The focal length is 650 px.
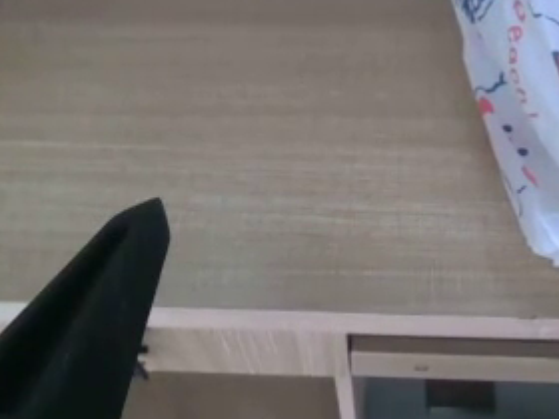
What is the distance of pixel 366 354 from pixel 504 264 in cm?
12.8

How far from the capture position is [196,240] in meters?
0.424

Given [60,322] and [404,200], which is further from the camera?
[404,200]

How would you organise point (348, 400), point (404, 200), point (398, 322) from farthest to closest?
point (348, 400)
point (404, 200)
point (398, 322)

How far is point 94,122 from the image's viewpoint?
493 millimetres

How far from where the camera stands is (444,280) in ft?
1.277

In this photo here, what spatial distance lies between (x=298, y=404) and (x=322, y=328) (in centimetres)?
55.6

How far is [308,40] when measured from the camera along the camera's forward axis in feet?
1.726

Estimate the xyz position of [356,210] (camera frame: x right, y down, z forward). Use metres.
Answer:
(0.049, 0.002, 0.425)

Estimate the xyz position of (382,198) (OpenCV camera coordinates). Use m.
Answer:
(0.066, -0.006, 0.429)

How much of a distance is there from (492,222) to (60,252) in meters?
0.270

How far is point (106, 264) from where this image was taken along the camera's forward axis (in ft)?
0.361

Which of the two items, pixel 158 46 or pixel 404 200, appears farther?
pixel 158 46

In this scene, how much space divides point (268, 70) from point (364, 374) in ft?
0.787

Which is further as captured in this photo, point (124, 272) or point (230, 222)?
point (230, 222)

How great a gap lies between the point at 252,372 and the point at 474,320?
203 millimetres

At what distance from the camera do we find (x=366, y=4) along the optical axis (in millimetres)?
547

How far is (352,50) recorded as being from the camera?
51.5 cm

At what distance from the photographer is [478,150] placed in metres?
0.446

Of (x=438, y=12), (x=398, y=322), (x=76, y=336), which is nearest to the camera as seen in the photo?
(x=76, y=336)

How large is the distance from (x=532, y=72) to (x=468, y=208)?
9.7 centimetres

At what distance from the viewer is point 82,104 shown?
0.506 meters

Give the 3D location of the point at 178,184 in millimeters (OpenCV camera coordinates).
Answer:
(-66, -15, 452)
